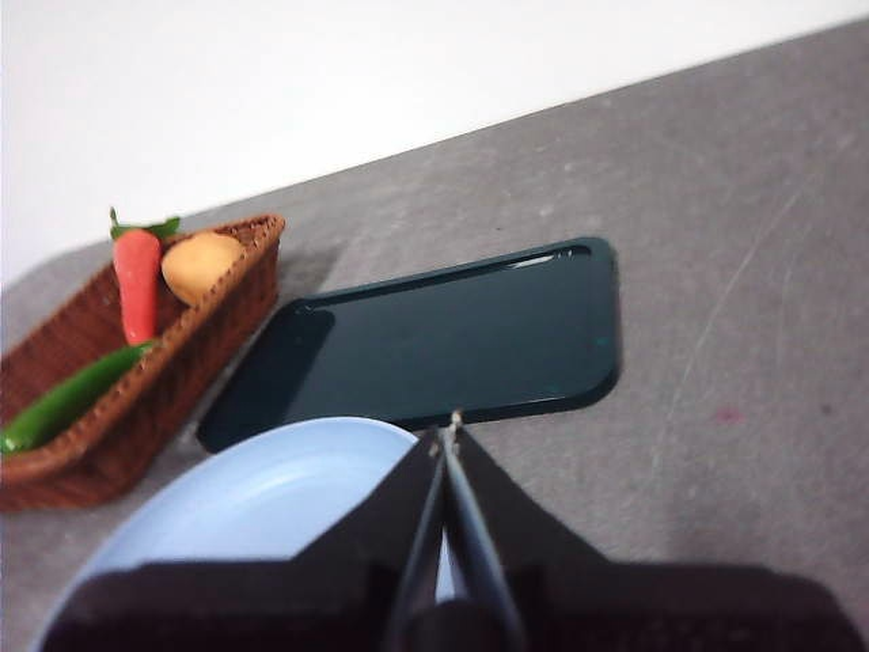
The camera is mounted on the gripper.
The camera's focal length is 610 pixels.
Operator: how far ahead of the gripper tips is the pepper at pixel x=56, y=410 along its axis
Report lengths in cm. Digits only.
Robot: 26
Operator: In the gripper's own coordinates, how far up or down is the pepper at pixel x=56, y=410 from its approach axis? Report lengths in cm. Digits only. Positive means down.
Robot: 13
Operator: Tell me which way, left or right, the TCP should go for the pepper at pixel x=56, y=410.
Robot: left
